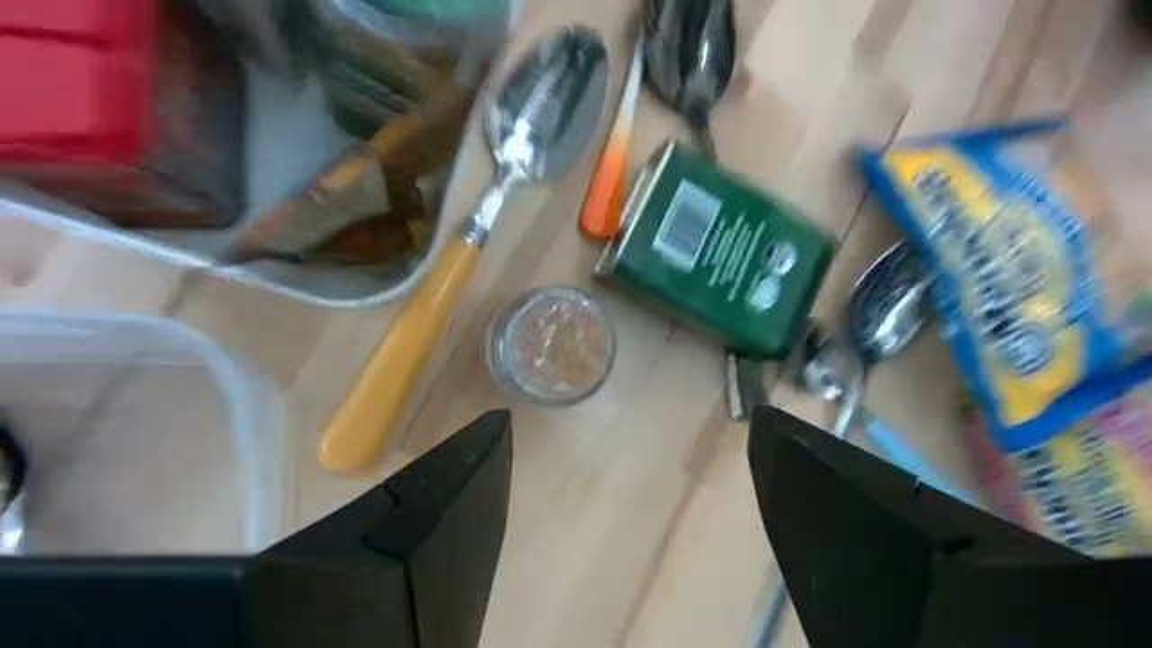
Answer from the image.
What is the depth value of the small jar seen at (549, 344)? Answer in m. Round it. Relative to the camera, the small jar seen at (549, 344) sits at a depth of 0.18 metres.
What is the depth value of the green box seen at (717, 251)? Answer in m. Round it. Relative to the camera, the green box seen at (717, 251) sits at a depth of 0.23 metres.
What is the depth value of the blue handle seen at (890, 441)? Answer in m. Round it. Relative to the camera, the blue handle seen at (890, 441) sits at a depth of 0.27 metres.
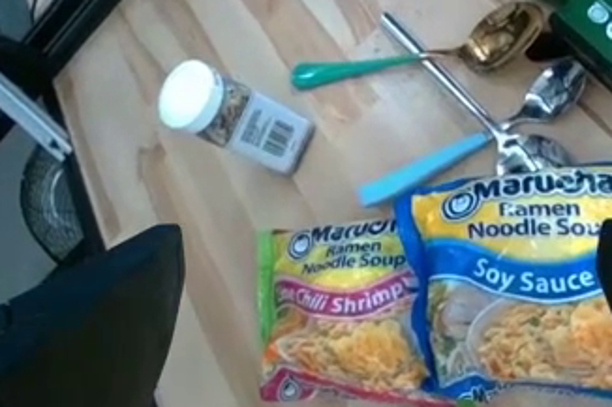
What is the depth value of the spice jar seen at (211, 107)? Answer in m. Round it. Relative to the camera, the spice jar seen at (211, 107) sits at a depth of 0.37 metres.
